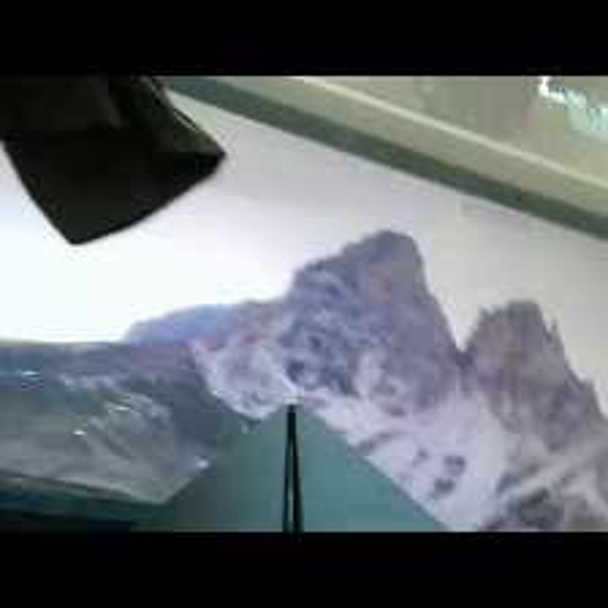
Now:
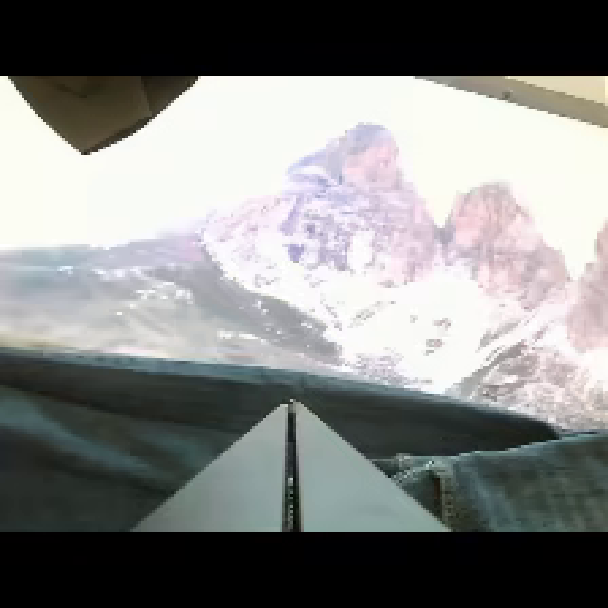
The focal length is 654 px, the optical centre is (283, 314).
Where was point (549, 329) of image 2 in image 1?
[576, 475]
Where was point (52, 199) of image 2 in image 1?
[25, 292]
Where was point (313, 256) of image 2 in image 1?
[314, 374]
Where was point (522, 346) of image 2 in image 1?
[545, 493]
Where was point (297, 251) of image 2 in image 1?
[297, 367]
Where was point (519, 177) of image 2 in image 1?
[549, 297]
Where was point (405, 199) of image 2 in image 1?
[424, 316]
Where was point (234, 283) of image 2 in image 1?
[220, 402]
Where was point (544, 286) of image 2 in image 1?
[572, 424]
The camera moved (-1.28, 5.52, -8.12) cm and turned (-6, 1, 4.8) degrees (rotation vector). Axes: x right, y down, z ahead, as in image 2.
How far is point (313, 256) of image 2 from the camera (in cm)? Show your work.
Match in image 1: (314, 374)
Lens distortion: small
With the camera's turn undone = (314, 374) rotated by (6, -1, -4.8) degrees = (304, 303)
Parallax in y = 303 - 256 = 47 px
Pixels from centre = 303 - 314 = -11 px
Depth = (focal length * move down - pixels from centre * move ahead) / parallax = (654 * 5.52 - (-11) * (-8.12)) / 47 = (3610.08 - 89.32) / 47 = 3520.76 / 47 = 74.9 cm
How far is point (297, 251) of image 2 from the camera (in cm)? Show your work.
Match in image 1: (297, 367)
Lens distortion: small
With the camera's turn undone = (297, 367) rotated by (6, -1, -4.8) degrees = (287, 298)
Parallax in y = 298 - 251 = 47 px
Pixels from centre = 298 - 314 = -16 px
Depth = (focal length * move down - pixels from centre * move ahead) / parallax = (654 * 5.52 - (-16) * (-8.12)) / 47 = (3610.08 - 129.92) / 47 = 3480.16 / 47 = 74.0 cm
